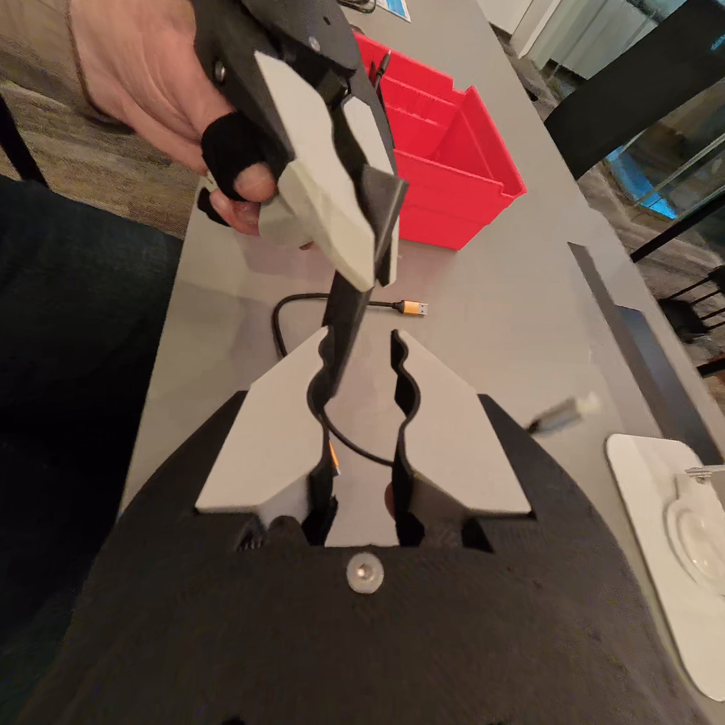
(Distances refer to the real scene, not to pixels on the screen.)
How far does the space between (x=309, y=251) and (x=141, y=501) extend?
0.297m

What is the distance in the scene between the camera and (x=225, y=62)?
0.343ft

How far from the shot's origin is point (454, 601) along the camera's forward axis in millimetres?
46

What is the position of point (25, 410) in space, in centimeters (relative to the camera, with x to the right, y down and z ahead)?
(-27.7, 4.0, 25.3)

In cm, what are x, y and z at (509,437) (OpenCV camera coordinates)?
(3.8, 1.9, 7.9)

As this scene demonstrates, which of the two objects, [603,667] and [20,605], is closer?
[603,667]

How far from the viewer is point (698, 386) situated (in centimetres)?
48.6

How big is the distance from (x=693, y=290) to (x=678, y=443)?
324.4 centimetres

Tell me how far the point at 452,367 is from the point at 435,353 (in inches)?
0.91

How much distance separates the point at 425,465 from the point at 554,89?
5433 millimetres

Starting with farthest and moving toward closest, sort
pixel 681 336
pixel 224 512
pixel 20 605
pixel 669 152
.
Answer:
pixel 669 152 > pixel 681 336 > pixel 20 605 > pixel 224 512

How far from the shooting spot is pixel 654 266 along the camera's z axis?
95.97 inches

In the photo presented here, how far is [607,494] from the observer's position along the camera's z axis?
0.322m

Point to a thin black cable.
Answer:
(353, 447)

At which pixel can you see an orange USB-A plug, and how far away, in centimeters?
(411, 308), 32.9 centimeters

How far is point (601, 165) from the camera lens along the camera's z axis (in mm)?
3145

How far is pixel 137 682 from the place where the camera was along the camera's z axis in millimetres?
39

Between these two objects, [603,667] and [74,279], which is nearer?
[603,667]

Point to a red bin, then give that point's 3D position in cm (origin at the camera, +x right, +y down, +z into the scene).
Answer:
(453, 174), at (8.8, -18.3, 29.9)

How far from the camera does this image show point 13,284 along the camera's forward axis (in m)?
0.231

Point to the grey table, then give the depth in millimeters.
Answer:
(492,332), 371 millimeters
